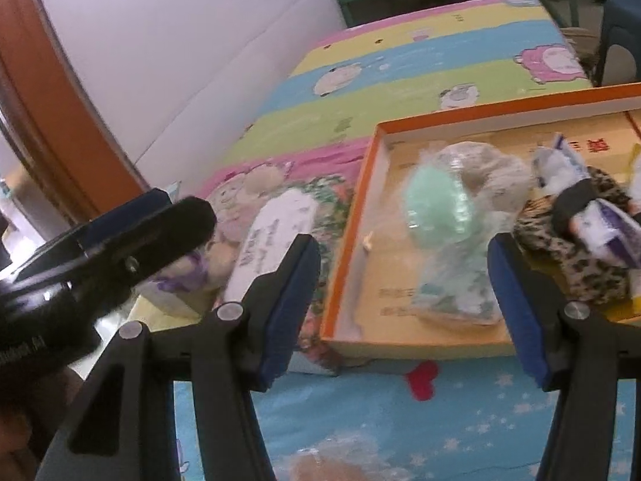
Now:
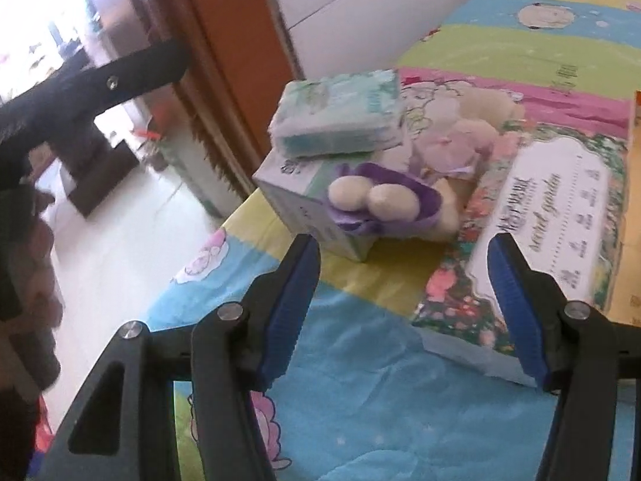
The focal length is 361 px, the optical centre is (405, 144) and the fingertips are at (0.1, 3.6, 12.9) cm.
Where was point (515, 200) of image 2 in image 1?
[250, 245]
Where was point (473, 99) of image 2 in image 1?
[252, 180]
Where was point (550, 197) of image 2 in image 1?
[271, 235]
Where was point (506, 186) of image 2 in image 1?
[248, 237]
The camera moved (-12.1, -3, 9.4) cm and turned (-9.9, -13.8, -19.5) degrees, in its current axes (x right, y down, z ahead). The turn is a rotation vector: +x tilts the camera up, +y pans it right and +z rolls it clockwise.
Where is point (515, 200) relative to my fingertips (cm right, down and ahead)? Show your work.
Match in image 1: (250, 245)
Lens distortion: too large to triangulate
Depth by eye: about 17.8 cm
Right of the camera: about 5.6 cm
Down from the camera: about 2.9 cm
From the fingertips = (right, down, depth) - fingertips = (5.6, 2.9, 17.8) - (0.1, 3.6, 12.9) = (5.5, -0.7, 4.9) cm
If I closed now, would that point be between the fingertips? no
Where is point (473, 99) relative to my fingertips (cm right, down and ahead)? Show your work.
Match in image 1: (252, 180)
Lens distortion: too large to triangulate
Depth by eye: about 28.7 cm
Right of the camera: about 5.5 cm
Down from the camera: about -3.7 cm
From the fingertips = (right, down, depth) - fingertips = (5.5, -3.7, 28.7) - (0.1, 3.6, 12.9) = (5.4, -7.3, 15.8) cm
If I closed now, would that point be between the fingertips? no
